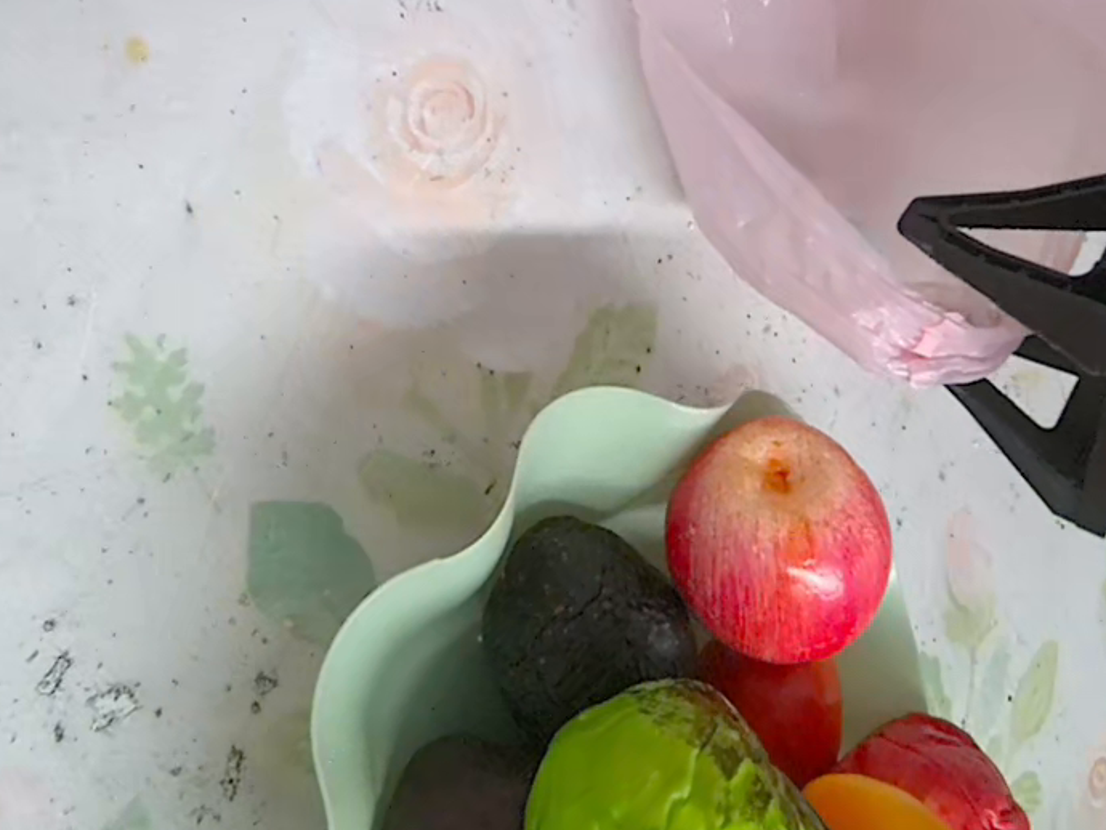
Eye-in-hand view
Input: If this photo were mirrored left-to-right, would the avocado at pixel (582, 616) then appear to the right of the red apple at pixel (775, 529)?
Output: yes
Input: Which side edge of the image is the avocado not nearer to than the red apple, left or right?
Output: right
